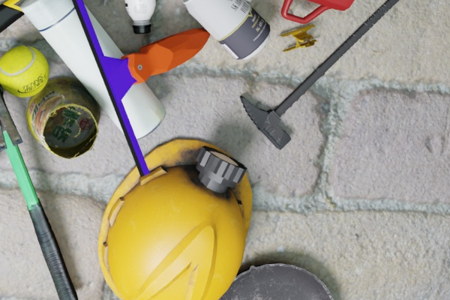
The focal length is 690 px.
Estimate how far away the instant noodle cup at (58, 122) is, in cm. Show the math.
Endpoints: (65, 76), (65, 158)
Actual size: about 10.4 cm
Size in the image = 158 - 76 = 82 px
Depth = focal length * actual size / size in the image = 690 * 10.4 / 82 = 87.5 cm
